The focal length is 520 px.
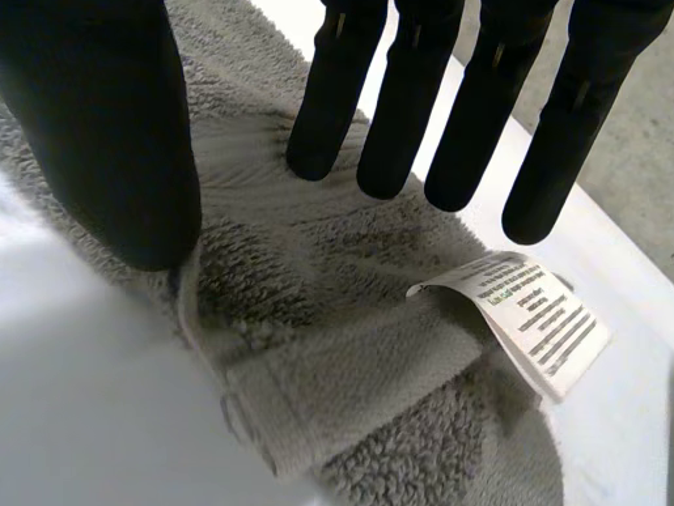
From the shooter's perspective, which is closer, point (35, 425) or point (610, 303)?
point (35, 425)

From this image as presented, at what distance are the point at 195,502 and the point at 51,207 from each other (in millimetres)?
74

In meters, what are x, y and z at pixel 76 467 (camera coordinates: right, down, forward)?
(-0.047, 0.039, 0.094)

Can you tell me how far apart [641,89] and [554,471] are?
1.398 ft

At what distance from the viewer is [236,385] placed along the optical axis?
115mm

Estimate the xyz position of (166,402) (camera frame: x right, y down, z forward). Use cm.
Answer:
(-3.6, 3.2, 10.9)

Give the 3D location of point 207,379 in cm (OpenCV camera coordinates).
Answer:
(-2.9, 2.9, 11.7)

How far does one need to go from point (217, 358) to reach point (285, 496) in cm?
3.4

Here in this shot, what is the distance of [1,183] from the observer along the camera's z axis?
0.386ft

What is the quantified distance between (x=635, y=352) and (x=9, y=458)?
0.301 meters

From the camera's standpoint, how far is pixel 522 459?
16.5 cm

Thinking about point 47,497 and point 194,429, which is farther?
point 194,429

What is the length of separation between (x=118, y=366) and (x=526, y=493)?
126 millimetres

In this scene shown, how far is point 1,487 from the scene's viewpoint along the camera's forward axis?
86 mm

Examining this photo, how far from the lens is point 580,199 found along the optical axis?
47.8cm

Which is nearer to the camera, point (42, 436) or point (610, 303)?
point (42, 436)

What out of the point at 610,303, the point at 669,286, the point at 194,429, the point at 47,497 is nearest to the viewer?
the point at 47,497

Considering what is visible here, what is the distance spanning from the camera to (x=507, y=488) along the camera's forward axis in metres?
0.153

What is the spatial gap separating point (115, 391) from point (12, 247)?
0.125ft

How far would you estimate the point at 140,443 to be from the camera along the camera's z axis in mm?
102

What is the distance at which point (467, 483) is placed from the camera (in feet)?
0.472

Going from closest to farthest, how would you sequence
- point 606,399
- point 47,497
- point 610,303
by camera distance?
point 47,497
point 606,399
point 610,303

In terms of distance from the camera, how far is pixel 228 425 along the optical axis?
0.113m
